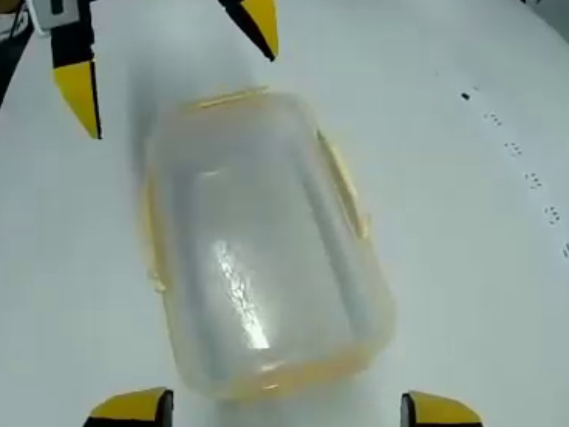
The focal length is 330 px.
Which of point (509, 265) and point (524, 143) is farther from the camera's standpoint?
point (524, 143)

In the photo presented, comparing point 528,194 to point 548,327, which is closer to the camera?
point 548,327

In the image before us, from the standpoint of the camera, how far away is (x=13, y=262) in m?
0.22

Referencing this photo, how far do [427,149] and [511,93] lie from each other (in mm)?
214

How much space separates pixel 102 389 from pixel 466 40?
613 mm

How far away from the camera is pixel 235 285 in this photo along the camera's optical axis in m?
0.22

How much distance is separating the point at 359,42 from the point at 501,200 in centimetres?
25.3

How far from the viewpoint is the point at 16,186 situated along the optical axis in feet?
0.86

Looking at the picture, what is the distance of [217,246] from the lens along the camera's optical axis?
237mm

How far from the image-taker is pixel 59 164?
0.27m

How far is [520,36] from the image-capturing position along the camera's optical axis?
0.45 m

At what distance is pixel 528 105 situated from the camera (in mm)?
341

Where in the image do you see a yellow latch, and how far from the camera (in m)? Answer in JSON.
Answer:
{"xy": [344, 184], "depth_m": 0.263}

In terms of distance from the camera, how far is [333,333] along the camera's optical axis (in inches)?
8.28

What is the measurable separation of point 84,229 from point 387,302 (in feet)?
0.82

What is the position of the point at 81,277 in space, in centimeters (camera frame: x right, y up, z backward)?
(-16.3, -4.9, -22.1)

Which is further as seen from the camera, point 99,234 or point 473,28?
point 473,28

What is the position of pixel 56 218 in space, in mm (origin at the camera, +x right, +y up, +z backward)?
(-207, -1, -244)
